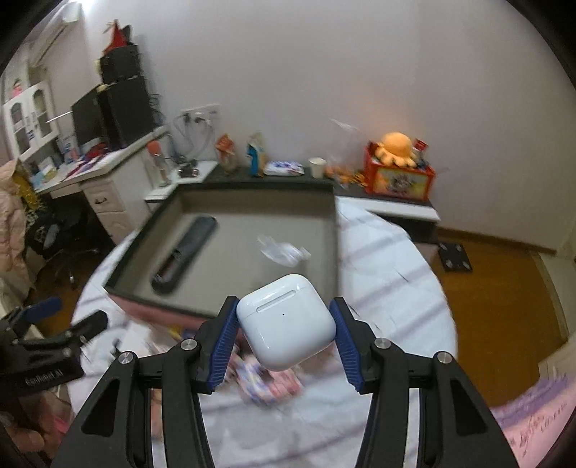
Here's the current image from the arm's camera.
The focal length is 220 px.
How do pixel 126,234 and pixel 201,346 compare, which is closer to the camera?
Pixel 201,346 is in front.
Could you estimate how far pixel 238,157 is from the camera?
I'd say 1189mm.
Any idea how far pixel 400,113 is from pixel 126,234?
Looks like 1575mm.
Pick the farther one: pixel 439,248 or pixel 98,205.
The farther one is pixel 439,248.
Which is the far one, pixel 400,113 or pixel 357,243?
Pixel 400,113 is further away.
